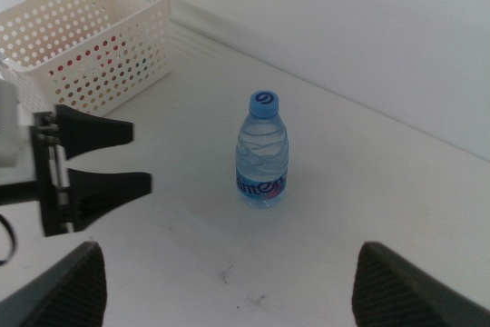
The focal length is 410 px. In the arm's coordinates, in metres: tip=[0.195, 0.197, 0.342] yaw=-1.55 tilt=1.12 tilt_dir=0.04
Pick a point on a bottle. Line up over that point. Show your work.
Bottle: pixel (263, 137)
Going straight down, the gripper lands: below the image
Gap right in the image ≈ 0.044 m
Gap up in the image ≈ 0.270 m
Image right, in the arm's axes = (cos(yaw), sin(yaw)) = (cos(-1.55), sin(-1.55)) = (0.021, -1.000)
Image up, in the arm's axes = (-sin(yaw), cos(yaw)) = (1.000, 0.021)
Move = gap right · image right + gap up · image up = 0.044 · (0.021, -1.000) + 0.270 · (1.000, 0.021) = (0.271, -0.038) m
Goal = tip + move = (0.195, 0.197) + (0.271, -0.038) = (0.466, 0.159) m
Length of the move = √(0.271² + (-0.038)²) = 0.274 m
Already lined up (within 0.02 m)? 0.274 ≥ 0.02, so no
